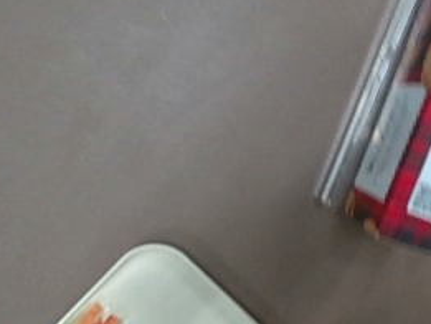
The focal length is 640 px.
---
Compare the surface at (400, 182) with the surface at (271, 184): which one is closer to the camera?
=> surface at (400, 182)
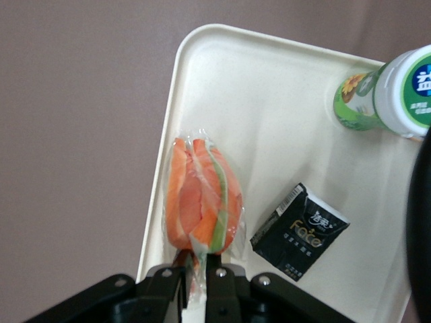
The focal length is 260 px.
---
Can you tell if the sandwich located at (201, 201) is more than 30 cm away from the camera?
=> no
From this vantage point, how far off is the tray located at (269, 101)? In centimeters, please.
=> 23.2
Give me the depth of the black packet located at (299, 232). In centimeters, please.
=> 22.2
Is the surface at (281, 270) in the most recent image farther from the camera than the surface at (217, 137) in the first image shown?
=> no
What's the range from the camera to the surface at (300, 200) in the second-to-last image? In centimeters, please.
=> 47.9
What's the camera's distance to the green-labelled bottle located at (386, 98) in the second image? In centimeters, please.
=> 15.7
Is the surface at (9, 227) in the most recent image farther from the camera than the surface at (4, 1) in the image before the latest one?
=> no
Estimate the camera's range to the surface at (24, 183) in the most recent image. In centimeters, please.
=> 24.2
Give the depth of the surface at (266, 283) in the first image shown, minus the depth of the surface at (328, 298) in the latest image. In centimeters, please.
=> 22.1
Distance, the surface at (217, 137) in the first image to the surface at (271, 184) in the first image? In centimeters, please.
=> 5.3
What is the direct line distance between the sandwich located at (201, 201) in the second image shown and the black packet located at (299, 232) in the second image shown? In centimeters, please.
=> 11.1
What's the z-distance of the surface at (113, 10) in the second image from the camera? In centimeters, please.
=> 22.0
